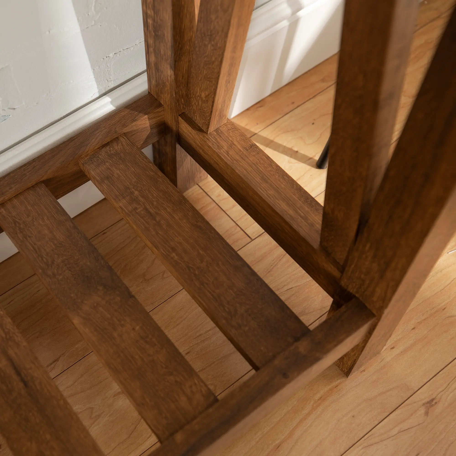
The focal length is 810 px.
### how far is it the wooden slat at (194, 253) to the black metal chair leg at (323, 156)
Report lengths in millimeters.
310 millimetres

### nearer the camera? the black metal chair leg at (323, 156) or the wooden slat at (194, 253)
the wooden slat

